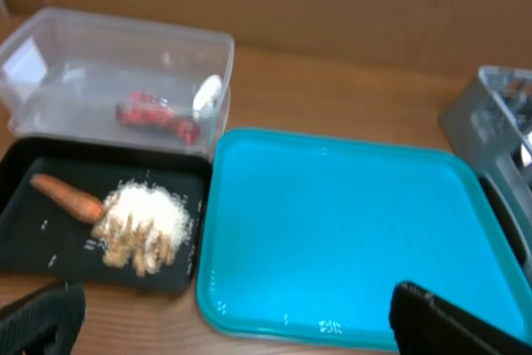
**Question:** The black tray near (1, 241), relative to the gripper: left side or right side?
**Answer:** Horizontally, the black tray near (1, 241) is offset from the gripper to the left.

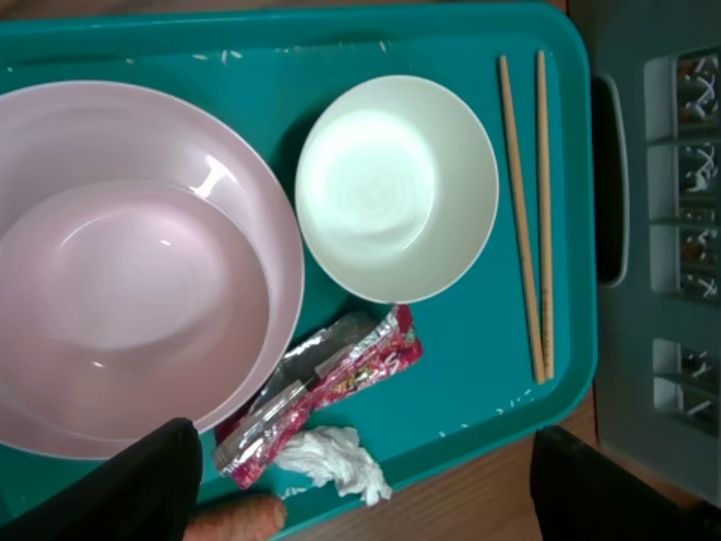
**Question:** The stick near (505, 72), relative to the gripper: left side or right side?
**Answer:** Horizontally, the stick near (505, 72) is offset from the gripper to the right.

